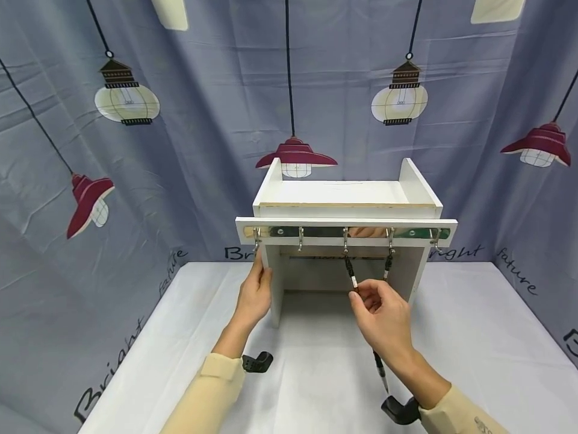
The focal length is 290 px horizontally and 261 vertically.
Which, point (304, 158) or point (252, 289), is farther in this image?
point (304, 158)

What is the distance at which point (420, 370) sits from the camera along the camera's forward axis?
0.38m

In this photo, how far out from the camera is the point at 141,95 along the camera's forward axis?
63.3cm

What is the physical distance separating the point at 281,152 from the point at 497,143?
53.1cm

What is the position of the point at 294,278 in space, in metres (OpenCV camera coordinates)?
(0.017, 0.204, 0.852)

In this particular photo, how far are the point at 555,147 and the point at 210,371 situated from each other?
87.5cm

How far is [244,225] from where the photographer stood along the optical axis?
51.3 cm

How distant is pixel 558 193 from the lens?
60.6 cm

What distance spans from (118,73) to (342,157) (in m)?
0.50

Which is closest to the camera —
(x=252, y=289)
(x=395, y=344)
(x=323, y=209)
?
(x=395, y=344)

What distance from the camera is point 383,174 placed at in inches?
27.74

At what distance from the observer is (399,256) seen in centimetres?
70.7

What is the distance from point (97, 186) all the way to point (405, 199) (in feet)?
2.11

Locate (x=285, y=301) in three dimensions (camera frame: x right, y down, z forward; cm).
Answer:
(-0.8, 25.8, 79.4)

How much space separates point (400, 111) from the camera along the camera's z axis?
0.60 meters

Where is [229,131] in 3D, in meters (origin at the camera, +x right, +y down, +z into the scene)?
(-0.133, -0.218, 0.670)

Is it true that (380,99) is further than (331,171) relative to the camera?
No

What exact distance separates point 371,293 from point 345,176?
0.36 metres

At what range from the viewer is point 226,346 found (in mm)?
493

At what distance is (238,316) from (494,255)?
0.81 meters

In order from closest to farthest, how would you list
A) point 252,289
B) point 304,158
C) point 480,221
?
1. point 252,289
2. point 304,158
3. point 480,221

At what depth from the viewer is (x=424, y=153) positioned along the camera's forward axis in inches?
25.89

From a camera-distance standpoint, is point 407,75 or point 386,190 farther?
point 386,190
